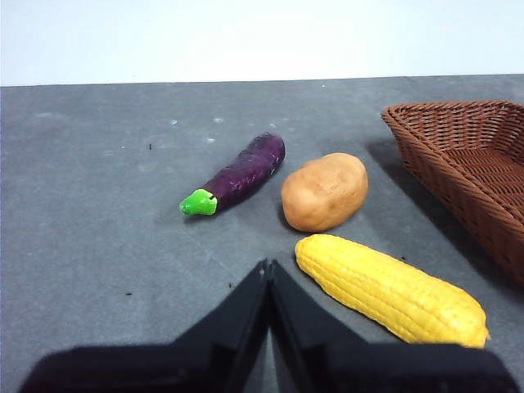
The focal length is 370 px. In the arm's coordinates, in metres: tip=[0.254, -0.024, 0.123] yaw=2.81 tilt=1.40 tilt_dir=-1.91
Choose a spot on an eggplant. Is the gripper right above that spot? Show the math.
Eggplant: pixel (238, 173)
Where the gripper would land: below the picture
Gap right in the picture ≈ -0.025 m
Gap up in the picture ≈ 0.223 m
Picture right, in the arm's axes = (cos(yaw), sin(yaw)) = (cos(2.81), sin(2.81)) = (-0.946, 0.326)
Picture up, in the arm's axes = (-sin(yaw), cos(yaw)) = (-0.326, -0.946)
Move = gap right × picture right + gap up × picture up = -0.025 × (-0.946, 0.326) + 0.223 × (-0.326, -0.946) = (-0.049, -0.219) m
New position = tip + move = (0.254, -0.024) + (-0.049, -0.219) = (0.205, -0.243) m
Length of the move = √((-0.049)² + (-0.219)²) = 0.224 m
Lined up (within 0.02 m)? 0.224 ≥ 0.02, so no
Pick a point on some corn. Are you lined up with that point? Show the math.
Corn: pixel (389, 288)
Where the gripper would land: below the picture
Gap right in the picture ≈ 0.080 m
Gap up in the picture ≈ 0.072 m
Picture right, in the arm's axes = (cos(yaw), sin(yaw)) = (cos(2.81), sin(2.81)) = (-0.946, 0.326)
Picture up, in the arm's axes = (-sin(yaw), cos(yaw)) = (-0.326, -0.946)
Move = gap right × picture right + gap up × picture up = 0.080 × (-0.946, 0.326) + 0.072 × (-0.326, -0.946) = (-0.099, -0.042) m
New position = tip + move = (0.254, -0.024) + (-0.099, -0.042) = (0.155, -0.066) m
Length of the move = √((-0.099)² + (-0.042)²) = 0.108 m
Lined up (within 0.02 m)? 0.108 ≥ 0.02, so no
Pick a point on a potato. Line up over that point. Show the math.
Potato: pixel (324, 190)
Where the gripper would land: below the picture
Gap right in the picture ≈ 0.051 m
Gap up in the picture ≈ 0.170 m
Picture right, in the arm's axes = (cos(yaw), sin(yaw)) = (cos(2.81), sin(2.81)) = (-0.946, 0.326)
Picture up, in the arm's axes = (-sin(yaw), cos(yaw)) = (-0.326, -0.946)
Move = gap right × picture right + gap up × picture up = 0.051 × (-0.946, 0.326) + 0.170 × (-0.326, -0.946) = (-0.104, -0.144) m
New position = tip + move = (0.254, -0.024) + (-0.104, -0.144) = (0.150, -0.168) m
Length of the move = √((-0.104)² + (-0.144)²) = 0.178 m
Lined up before moving (within 0.02 m)? 0.178 ≥ 0.02, so no
